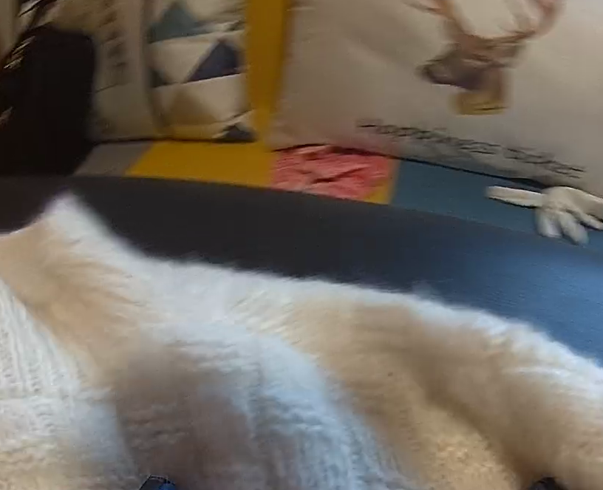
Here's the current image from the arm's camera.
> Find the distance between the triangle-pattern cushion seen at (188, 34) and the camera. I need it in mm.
560 mm
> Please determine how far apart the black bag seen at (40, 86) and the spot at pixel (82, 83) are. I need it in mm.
67 mm
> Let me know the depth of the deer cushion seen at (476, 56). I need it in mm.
453 mm
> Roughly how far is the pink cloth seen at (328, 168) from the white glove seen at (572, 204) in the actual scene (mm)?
293 mm
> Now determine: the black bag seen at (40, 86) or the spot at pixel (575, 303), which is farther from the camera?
the black bag seen at (40, 86)
